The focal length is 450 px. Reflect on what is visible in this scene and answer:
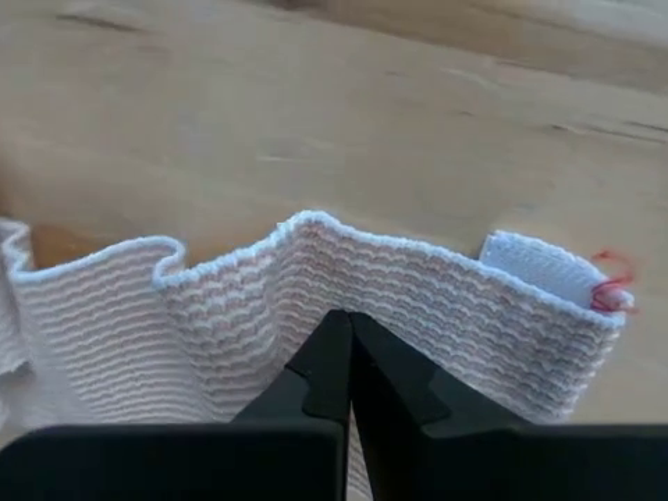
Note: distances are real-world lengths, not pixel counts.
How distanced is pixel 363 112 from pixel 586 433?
70 millimetres

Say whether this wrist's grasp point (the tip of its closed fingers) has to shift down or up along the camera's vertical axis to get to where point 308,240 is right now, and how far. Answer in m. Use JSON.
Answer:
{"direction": "up", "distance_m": 0.021}

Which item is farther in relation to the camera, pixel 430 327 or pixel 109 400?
pixel 109 400

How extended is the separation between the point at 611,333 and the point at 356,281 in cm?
5.0

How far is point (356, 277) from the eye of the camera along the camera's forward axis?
9.9 centimetres

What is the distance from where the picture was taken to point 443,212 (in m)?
0.10

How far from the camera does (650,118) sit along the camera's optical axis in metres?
0.08

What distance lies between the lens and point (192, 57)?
0.09 meters

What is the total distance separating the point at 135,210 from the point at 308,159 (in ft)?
0.15

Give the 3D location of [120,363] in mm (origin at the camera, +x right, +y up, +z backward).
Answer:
(-57, -30, -115)

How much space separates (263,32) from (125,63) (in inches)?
1.26

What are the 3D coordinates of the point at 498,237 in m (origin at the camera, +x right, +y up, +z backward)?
(0.034, 0.003, -0.095)

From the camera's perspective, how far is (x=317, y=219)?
98 mm

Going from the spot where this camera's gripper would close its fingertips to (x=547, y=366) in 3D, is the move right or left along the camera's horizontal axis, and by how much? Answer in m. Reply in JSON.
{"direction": "right", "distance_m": 0.040}

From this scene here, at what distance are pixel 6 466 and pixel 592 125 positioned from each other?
98mm

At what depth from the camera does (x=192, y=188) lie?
4.06 inches

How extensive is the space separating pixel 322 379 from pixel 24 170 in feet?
0.31

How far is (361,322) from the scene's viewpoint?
0.323 ft

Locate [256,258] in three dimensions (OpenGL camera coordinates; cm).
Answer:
(-1.7, -0.2, -9.7)

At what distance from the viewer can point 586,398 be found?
0.348 ft

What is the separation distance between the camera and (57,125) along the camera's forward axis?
0.10 meters

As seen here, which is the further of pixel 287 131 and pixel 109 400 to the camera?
pixel 109 400

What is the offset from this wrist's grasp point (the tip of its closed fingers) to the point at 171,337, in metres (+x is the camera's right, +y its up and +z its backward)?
(-0.045, -0.003, -0.002)

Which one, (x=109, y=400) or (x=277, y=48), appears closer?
(x=277, y=48)

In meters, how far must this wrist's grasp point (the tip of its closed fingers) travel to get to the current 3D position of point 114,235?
0.06
